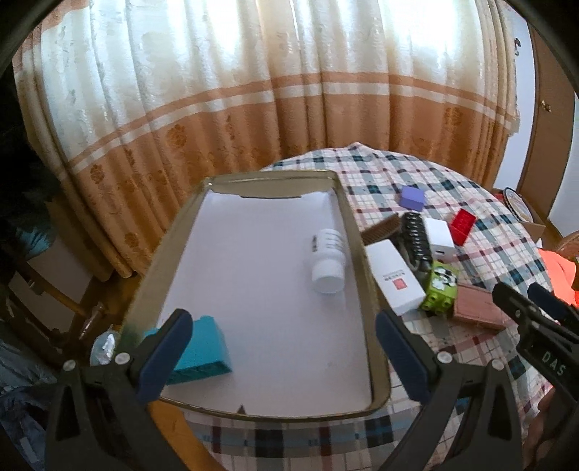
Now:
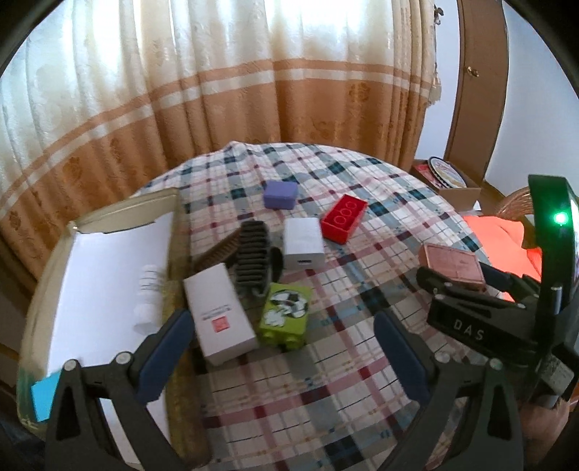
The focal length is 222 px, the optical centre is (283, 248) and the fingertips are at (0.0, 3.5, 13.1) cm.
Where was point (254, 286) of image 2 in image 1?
[426, 260]
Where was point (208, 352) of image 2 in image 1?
[392, 304]
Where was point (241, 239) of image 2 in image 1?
[408, 224]
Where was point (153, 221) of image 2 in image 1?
[300, 196]
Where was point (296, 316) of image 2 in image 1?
[451, 285]
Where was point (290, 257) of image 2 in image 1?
[433, 246]
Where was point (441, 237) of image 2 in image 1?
[521, 255]
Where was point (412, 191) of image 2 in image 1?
[502, 216]
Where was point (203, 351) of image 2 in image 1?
[389, 303]
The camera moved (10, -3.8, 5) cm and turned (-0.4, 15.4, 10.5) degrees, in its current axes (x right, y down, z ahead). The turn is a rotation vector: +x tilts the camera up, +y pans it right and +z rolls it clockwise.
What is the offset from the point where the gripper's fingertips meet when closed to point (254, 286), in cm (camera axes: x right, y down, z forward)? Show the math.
In image 1: (426, 260)
Lens distortion: too large to triangulate
Depth by eye ≈ 16.2 cm
Right of the camera = (x - centre x) * depth / focal length = (254 - 283) * 16.2 / 222 = -2.1 cm
Down from the camera = (y - centre y) * depth / focal length = (286 - 248) * 16.2 / 222 = 2.8 cm
From the fingertips = (right, down, depth) - fingertips = (-2.1, 2.8, 16.2) - (0.0, 3.5, 13.1) = (-2.1, -0.7, 3.1) cm
Is that point where the fingertips would close? no
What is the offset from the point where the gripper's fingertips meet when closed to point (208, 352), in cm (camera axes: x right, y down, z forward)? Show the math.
In image 1: (392, 304)
Lens distortion: too large to triangulate
Depth by eye ≈ 13.7 cm
Right of the camera ≈ -5.2 cm
Down from the camera ≈ 7.3 cm
From the fingertips = (right, down, depth) - fingertips = (-5.2, 7.3, 13.7) - (0.0, 3.5, 13.1) = (-5.2, 3.8, 0.6) cm
Is that point where the fingertips would close? no
